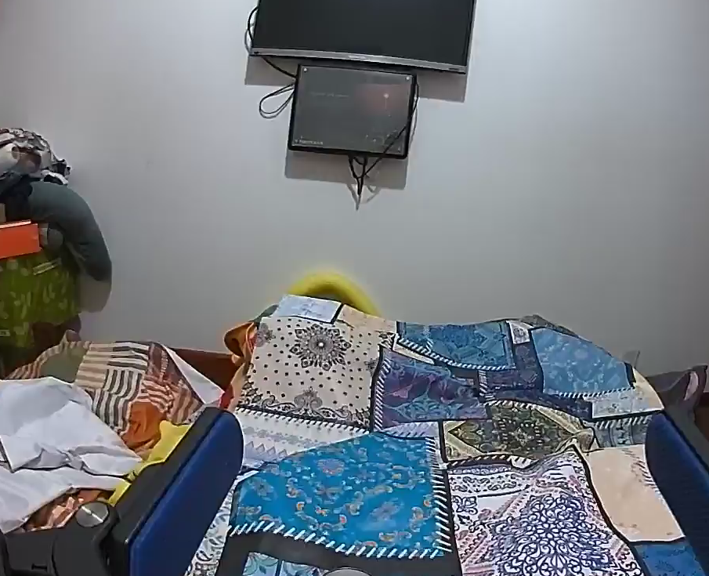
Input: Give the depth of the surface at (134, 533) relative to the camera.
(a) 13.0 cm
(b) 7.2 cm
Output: b
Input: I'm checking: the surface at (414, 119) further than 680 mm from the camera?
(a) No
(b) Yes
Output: b
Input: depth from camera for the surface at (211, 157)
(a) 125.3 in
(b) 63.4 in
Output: b
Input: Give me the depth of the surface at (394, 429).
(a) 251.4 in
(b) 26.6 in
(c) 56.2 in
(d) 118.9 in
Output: b
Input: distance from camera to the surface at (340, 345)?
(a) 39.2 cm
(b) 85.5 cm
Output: b
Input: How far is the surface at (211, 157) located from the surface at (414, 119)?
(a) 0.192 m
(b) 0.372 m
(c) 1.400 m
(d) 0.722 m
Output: d
